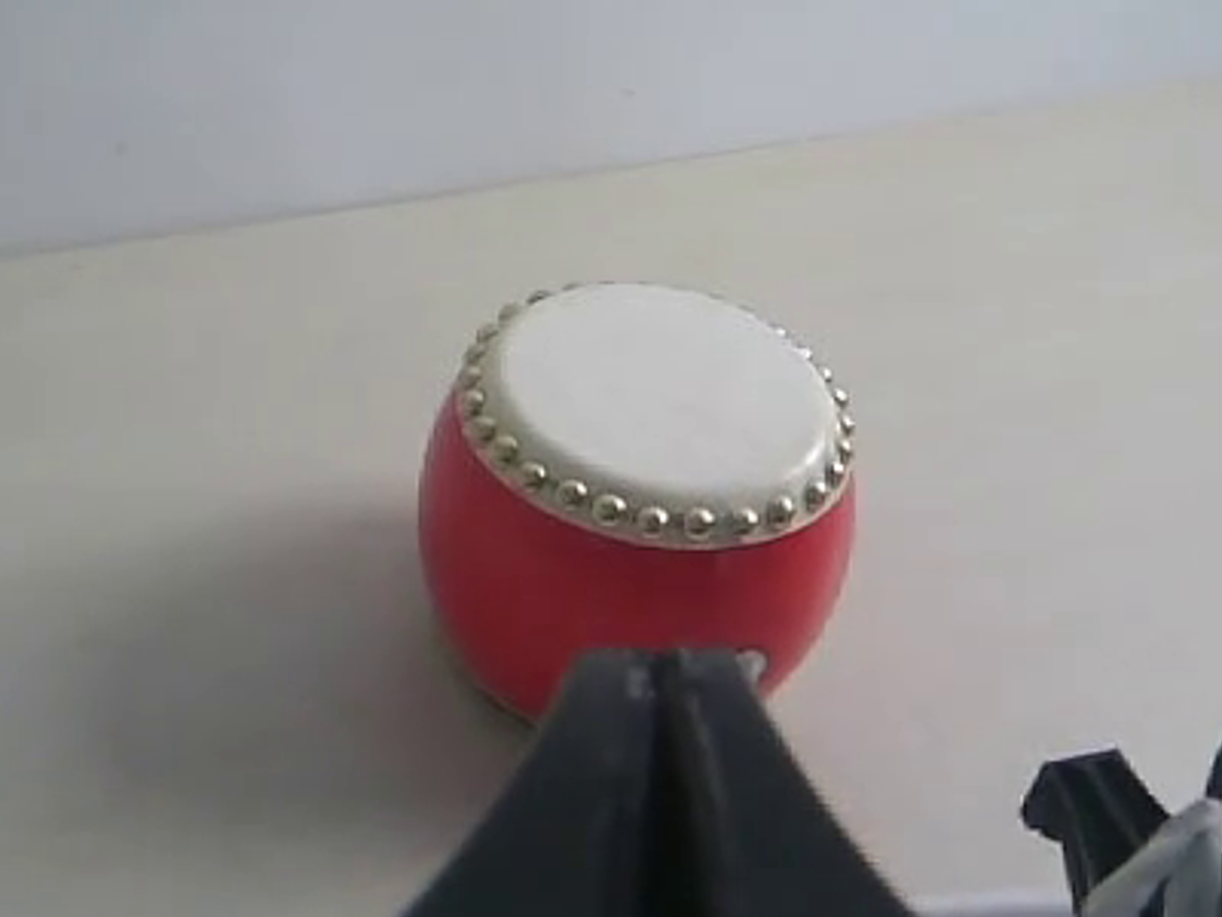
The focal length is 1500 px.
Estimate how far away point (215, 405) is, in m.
0.571
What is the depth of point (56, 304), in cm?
60.6
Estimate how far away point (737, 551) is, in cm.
40.8
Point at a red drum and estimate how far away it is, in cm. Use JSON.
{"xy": [636, 472], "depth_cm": 40.1}
